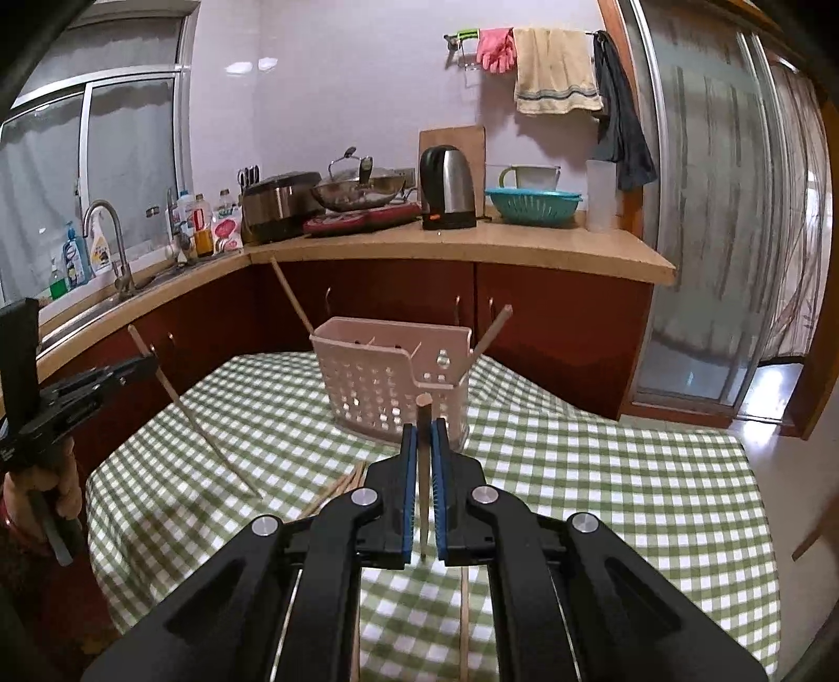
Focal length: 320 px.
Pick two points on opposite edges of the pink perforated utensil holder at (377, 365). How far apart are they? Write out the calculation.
Physical span: about 15.0 cm
Edges: (384, 439), (394, 321)
Apparent span = sqrt((394 - 384)^2 + (439 - 321)^2) = 118 px
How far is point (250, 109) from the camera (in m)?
1.181
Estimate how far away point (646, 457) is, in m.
0.331
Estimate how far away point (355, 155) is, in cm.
117.6
